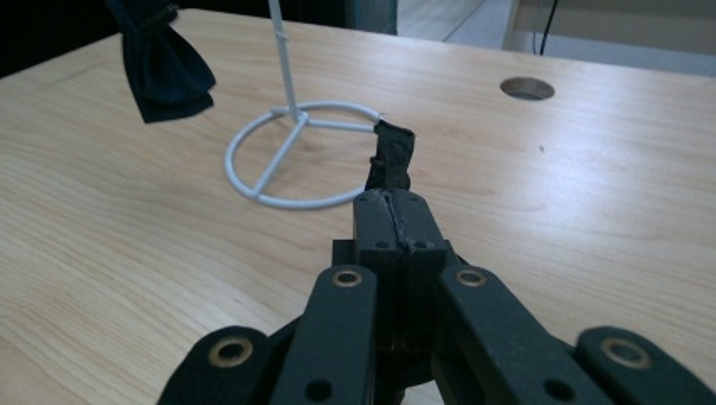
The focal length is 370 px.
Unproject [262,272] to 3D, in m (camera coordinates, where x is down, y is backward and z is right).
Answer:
(0.040, -0.210, -0.054)

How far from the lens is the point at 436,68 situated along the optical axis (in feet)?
1.283

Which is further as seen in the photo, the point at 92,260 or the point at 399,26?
the point at 399,26

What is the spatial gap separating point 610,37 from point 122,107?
4.820ft

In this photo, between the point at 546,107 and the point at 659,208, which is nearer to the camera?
the point at 659,208

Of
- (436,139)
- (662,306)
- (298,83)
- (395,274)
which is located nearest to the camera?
(395,274)

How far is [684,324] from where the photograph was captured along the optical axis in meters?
0.177

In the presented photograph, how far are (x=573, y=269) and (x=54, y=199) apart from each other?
0.347m

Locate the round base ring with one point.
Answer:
[254, 191]

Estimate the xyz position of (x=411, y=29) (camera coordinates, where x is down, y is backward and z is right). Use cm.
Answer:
(-109.1, -231.1, 34.0)

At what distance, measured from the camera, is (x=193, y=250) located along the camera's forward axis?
224mm

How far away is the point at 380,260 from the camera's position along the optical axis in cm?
8.2

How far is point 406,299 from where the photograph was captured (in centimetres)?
8.2

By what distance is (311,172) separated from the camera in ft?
0.895

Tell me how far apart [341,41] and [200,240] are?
1.082ft

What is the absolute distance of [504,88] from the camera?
35.4cm

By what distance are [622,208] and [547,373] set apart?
0.235 metres

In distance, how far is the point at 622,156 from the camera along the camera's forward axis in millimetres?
271
